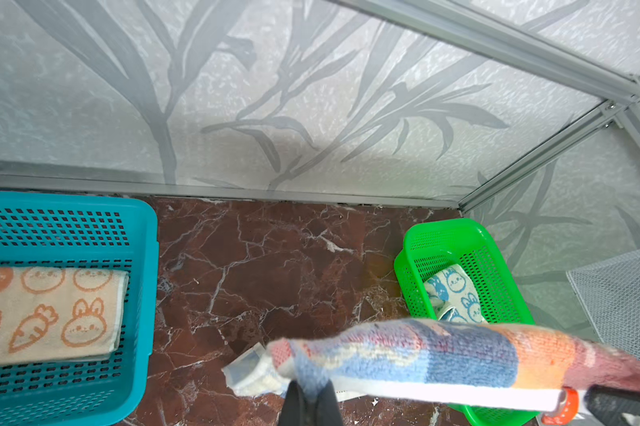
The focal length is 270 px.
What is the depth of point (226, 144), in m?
0.488
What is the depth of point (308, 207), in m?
0.620
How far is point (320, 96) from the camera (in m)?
0.435
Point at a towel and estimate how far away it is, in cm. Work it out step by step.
Pixel: (5, 316)
Endpoints: (27, 267), (27, 362)
Size in pixels = 362 - 267 = 95 px
Actual size: about 12.2 cm
Depth = focal length * actual size / size in pixels = 270 * 12.2 / 95 = 34.7 cm
